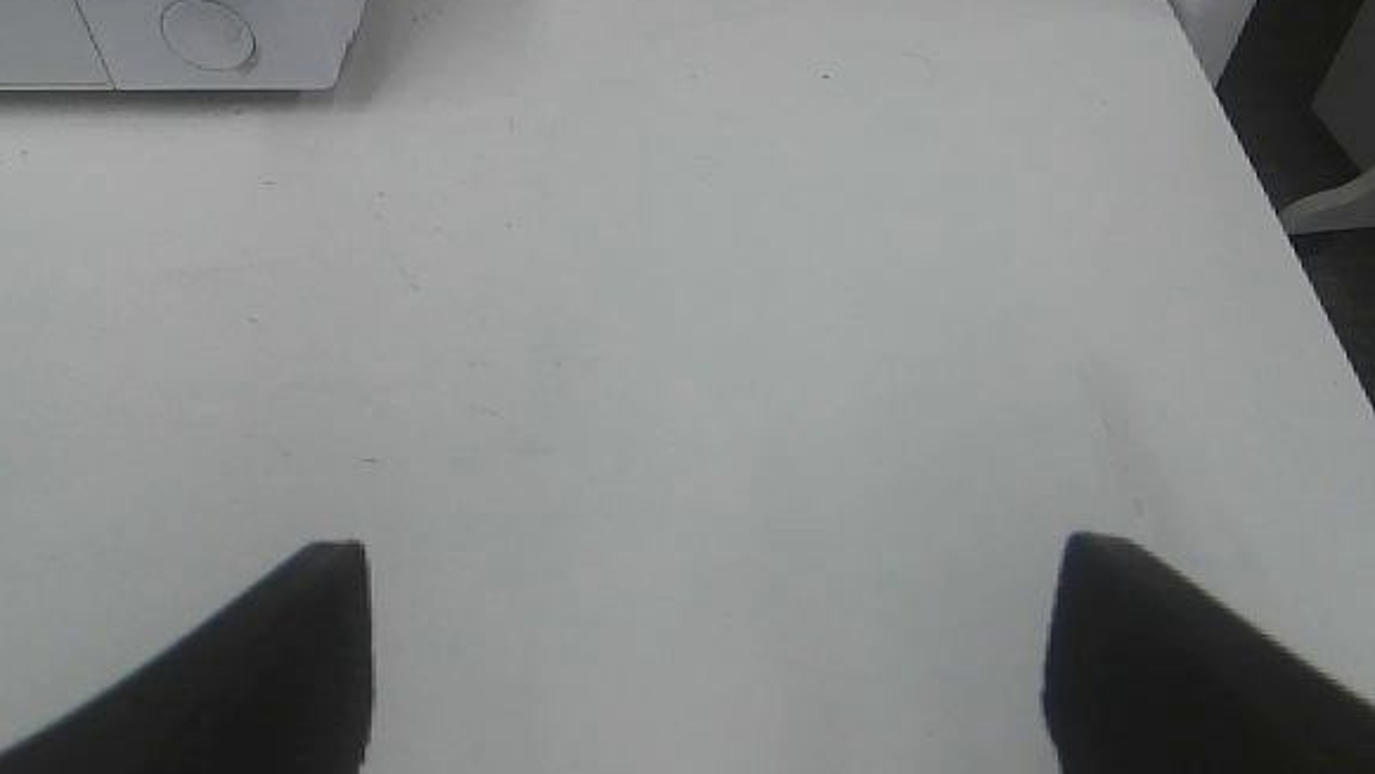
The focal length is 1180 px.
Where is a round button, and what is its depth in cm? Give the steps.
Pixel: (209, 36)
Opposite edges: (162, 34), (252, 34)
Size in the image = 252 - 162 = 90 px
Actual size ≈ 3.6 cm
Depth = focal length · actual size / size in the image = 1180 · 3.6 / 90 = 47.2 cm
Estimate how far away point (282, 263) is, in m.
0.47
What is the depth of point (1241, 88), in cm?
158.8
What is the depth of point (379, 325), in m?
0.45
